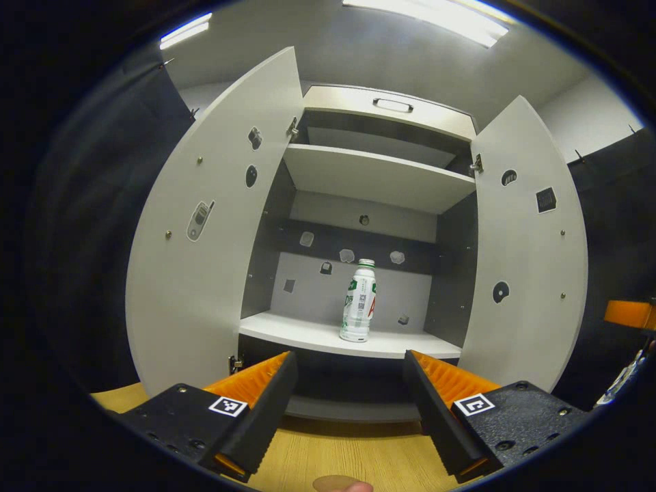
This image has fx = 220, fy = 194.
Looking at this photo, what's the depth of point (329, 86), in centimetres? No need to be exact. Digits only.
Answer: 48
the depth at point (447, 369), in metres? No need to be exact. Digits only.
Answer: 0.10
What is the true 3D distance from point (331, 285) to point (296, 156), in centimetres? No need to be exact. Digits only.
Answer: 43
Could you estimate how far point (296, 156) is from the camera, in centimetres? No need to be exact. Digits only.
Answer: 49
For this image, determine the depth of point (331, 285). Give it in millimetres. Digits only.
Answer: 655
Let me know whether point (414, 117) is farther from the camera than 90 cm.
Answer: Nope.
